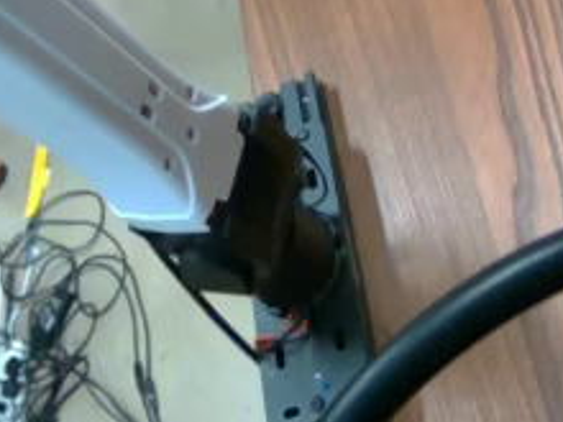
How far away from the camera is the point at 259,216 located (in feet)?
1.318

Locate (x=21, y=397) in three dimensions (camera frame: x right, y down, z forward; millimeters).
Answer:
(-547, 392, 1718)

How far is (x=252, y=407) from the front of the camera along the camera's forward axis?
1426 mm

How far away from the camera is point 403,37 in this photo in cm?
58.1

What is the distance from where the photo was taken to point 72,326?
1726 millimetres

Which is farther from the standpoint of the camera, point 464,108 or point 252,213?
point 464,108

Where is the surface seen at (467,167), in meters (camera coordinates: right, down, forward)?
(0.112, -0.027, 0.516)

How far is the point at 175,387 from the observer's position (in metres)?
1.523

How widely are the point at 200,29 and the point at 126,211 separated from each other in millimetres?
1601

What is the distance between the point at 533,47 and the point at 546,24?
0.057 feet

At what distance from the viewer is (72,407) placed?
1.644m

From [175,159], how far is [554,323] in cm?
22.9

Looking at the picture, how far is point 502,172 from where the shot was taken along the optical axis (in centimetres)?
50.3

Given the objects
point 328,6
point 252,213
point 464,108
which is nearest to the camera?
point 252,213

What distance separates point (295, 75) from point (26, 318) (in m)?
1.355

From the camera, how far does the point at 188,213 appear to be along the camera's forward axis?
14.27 inches

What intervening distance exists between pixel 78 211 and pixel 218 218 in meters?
1.553

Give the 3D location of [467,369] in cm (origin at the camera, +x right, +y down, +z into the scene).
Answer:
(10.1, 8.7, 46.7)

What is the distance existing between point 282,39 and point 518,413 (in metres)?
0.335

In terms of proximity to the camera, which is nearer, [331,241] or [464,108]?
[331,241]

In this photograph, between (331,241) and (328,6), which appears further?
(328,6)

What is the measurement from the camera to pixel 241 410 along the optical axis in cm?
143.3

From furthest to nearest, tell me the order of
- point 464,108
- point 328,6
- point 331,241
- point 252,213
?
1. point 328,6
2. point 464,108
3. point 331,241
4. point 252,213
